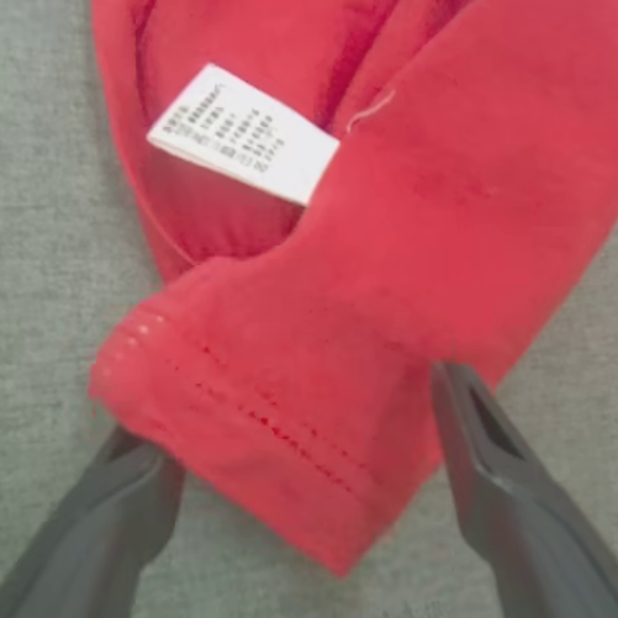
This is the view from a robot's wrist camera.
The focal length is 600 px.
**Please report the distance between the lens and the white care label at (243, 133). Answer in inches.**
approximately 4.9 in

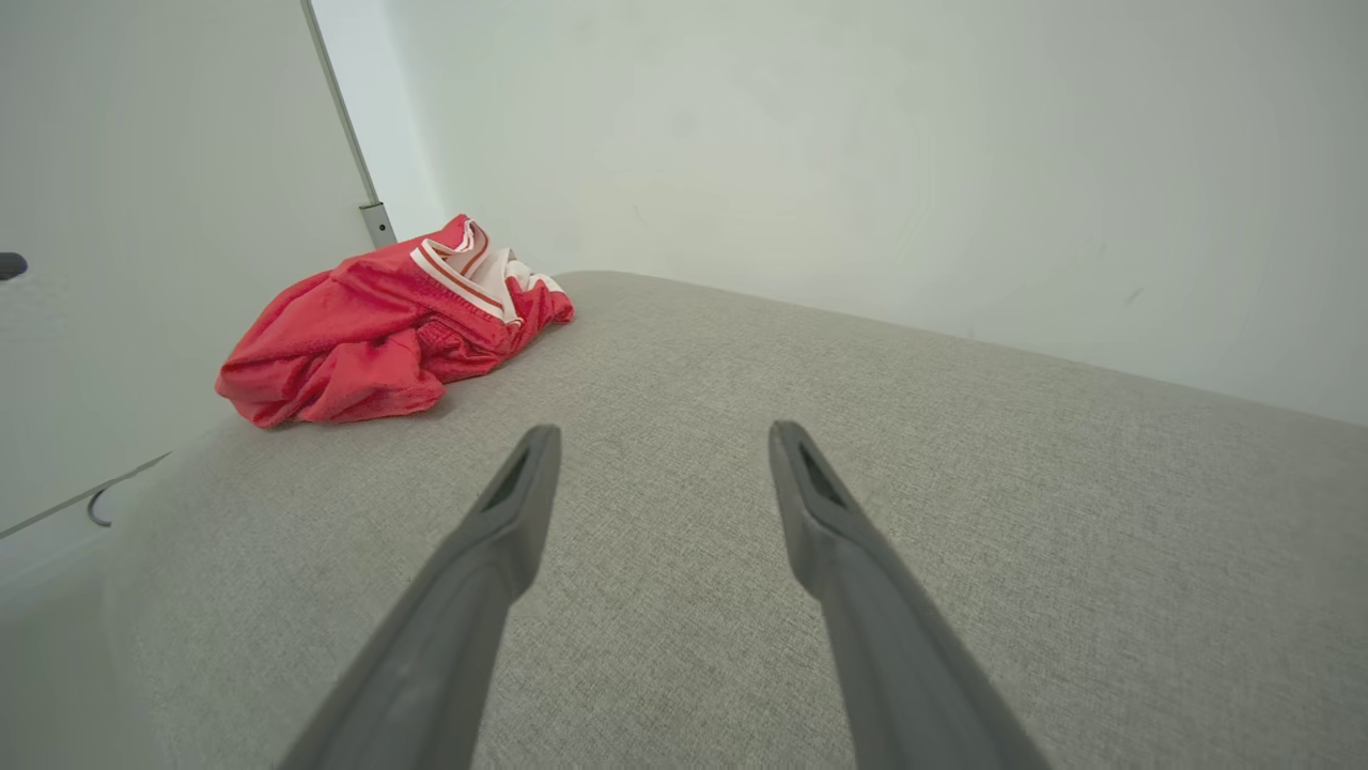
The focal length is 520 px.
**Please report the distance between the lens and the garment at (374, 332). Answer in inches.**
approximately 14.0 in

